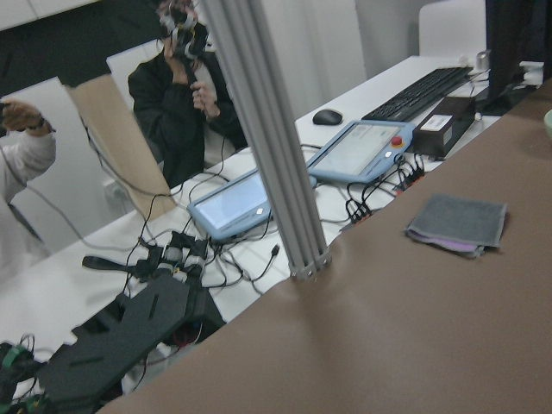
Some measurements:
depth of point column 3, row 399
57.8 cm
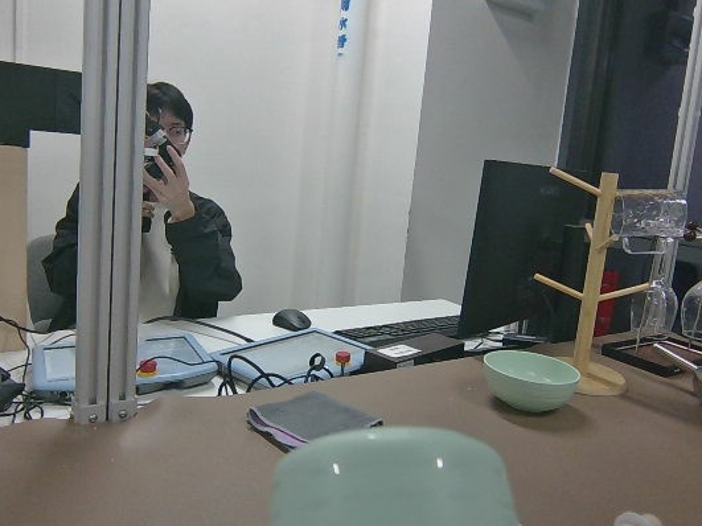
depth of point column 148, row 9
64.9 cm
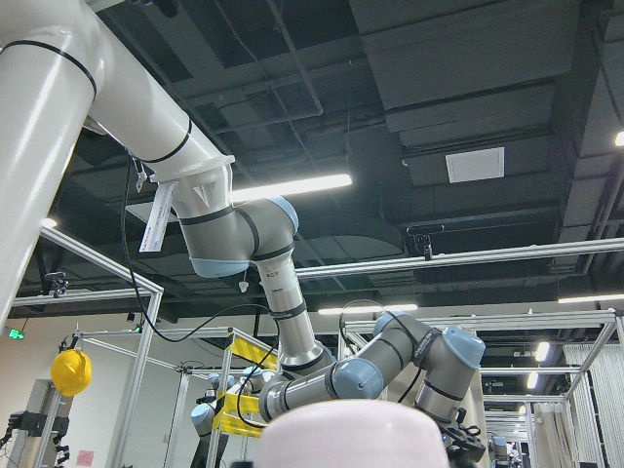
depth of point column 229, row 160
92.1 cm
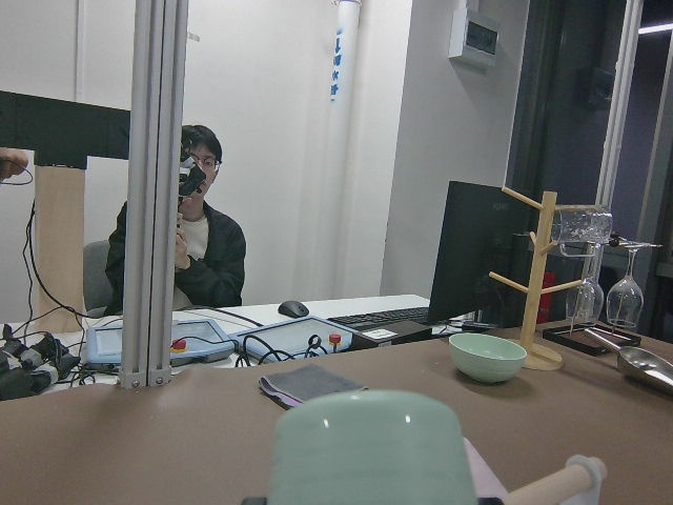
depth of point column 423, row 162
265.2 cm
